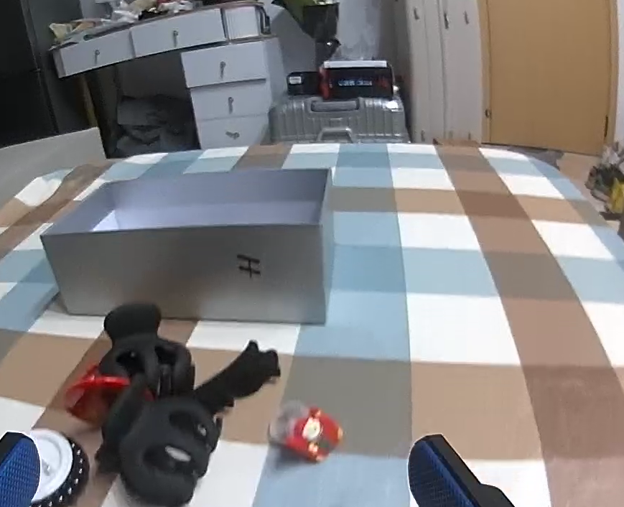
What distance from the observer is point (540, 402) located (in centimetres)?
19.4

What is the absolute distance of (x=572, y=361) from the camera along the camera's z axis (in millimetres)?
217

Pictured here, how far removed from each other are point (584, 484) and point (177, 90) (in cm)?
227.9

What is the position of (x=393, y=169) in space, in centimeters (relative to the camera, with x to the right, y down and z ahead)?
(9.3, -9.5, 49.1)

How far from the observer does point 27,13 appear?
149.1cm

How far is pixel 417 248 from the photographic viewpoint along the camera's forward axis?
33.2 centimetres

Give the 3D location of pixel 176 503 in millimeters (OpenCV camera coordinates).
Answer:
(-49, 95, 142)

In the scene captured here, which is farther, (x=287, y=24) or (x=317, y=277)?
(x=287, y=24)

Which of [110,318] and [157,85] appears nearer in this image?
[110,318]

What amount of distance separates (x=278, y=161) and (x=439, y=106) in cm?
124.6

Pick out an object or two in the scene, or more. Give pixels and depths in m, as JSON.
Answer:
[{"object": "dresser", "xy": [202, 31], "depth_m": 1.545}, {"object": "small red ornament", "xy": [306, 431], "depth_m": 0.166}]

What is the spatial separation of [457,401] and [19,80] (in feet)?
7.261

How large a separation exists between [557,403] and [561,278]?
126 mm

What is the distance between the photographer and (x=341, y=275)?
0.304m

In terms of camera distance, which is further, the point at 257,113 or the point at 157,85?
the point at 157,85

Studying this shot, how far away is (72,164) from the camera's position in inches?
24.50

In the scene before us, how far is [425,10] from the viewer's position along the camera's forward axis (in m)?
1.403

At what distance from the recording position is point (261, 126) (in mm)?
1751
